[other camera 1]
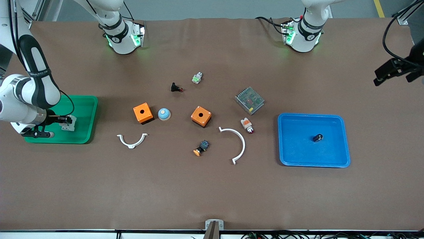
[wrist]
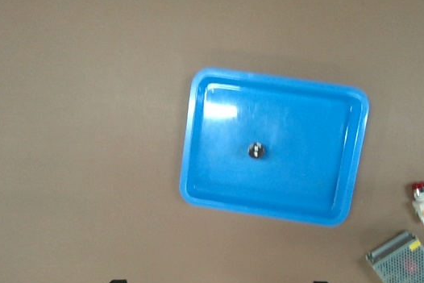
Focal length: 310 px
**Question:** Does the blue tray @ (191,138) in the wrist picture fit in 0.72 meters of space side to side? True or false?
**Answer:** true

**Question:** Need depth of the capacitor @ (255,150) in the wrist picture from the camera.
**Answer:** 0.575 meters

